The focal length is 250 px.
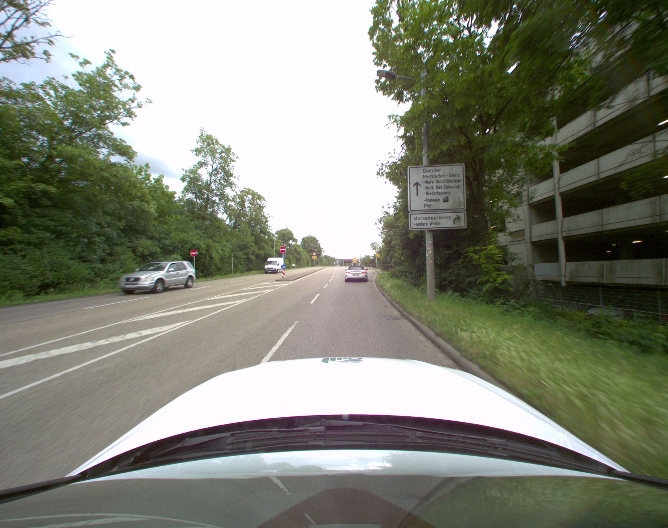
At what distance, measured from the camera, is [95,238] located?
47.9ft

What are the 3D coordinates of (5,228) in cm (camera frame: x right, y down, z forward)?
(-1647, -165, 1237)

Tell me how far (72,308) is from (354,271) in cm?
1496

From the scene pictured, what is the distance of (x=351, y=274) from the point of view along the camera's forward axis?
762 inches

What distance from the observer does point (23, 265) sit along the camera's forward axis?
11.0 m

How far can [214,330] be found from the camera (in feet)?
18.9

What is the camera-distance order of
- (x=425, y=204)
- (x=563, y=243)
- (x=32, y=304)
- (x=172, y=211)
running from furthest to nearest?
(x=172, y=211), (x=563, y=243), (x=32, y=304), (x=425, y=204)

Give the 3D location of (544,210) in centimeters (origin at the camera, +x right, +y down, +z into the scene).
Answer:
(1552, -386, 1887)

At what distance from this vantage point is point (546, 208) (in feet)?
61.9

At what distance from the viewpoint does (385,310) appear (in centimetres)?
788

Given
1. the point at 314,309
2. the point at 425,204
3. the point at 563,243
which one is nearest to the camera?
the point at 314,309

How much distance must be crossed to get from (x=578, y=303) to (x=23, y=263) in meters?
30.6

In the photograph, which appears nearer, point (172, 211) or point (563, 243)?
point (563, 243)

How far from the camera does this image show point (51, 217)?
1249cm

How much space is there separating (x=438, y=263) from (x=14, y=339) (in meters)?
14.7

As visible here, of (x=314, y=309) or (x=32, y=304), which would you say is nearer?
(x=314, y=309)

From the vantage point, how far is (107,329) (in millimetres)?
5810

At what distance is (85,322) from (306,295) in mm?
6978

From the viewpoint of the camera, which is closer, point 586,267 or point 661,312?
point 661,312

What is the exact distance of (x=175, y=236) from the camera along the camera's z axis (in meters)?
21.3

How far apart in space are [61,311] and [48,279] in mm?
6327

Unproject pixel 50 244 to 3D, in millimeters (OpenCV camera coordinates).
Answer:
(-14183, -861, 12281)

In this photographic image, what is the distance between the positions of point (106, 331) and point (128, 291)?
9.54 meters
